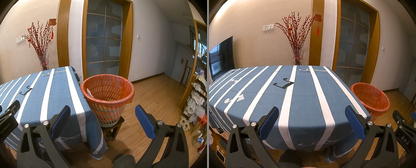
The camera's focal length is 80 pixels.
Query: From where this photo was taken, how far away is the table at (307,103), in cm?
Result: 27.1
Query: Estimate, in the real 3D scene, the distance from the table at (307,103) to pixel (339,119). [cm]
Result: 12.1
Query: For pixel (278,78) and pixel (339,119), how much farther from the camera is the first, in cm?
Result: 21.0
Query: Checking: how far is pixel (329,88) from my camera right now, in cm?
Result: 37.3
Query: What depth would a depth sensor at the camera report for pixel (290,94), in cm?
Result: 30.8
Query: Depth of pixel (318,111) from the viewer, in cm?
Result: 23.8
